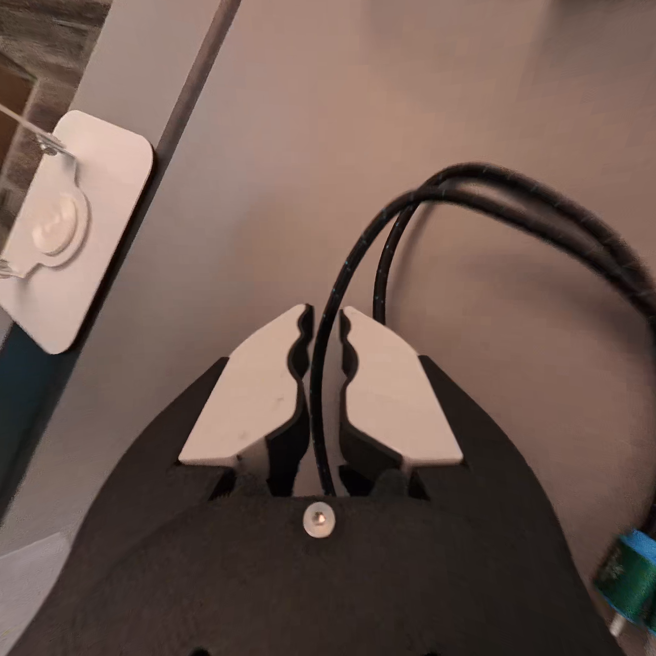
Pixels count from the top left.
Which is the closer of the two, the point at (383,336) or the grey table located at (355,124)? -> the point at (383,336)
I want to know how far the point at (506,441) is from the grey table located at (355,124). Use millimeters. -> 211 mm
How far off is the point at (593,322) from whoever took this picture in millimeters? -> 140 mm
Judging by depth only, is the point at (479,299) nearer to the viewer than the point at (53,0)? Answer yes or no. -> yes
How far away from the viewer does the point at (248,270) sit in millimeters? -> 210 mm
